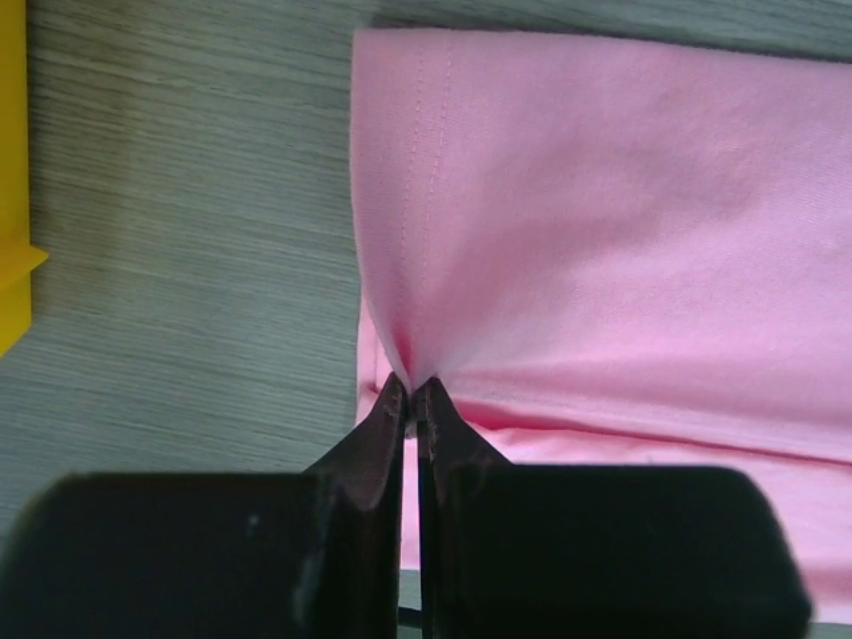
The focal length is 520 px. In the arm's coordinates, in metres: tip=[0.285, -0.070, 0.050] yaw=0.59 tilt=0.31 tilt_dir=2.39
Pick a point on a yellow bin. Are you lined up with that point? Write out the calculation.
Yellow bin: pixel (19, 258)
Going straight down, the gripper lands at: (423, 325)
Gap right in the picture ≈ -0.124 m
Gap up in the picture ≈ 0.027 m
Picture right, in the arm's axes = (cos(yaw), sin(yaw)) = (cos(0.59), sin(0.59)) = (0.831, 0.556)
Picture up, in the arm's axes = (-sin(yaw), cos(yaw)) = (-0.556, 0.831)
Move = gap right × picture right + gap up × picture up = -0.124 × (0.831, 0.556) + 0.027 × (-0.556, 0.831) = (-0.118, -0.047) m
Goal = tip + move = (0.285, -0.070) + (-0.118, -0.047) = (0.167, -0.117) m
Length of the move = √((-0.118)² + (-0.047)²) = 0.127 m
Lined up (within 0.02 m)? 0.127 ≥ 0.02, so no
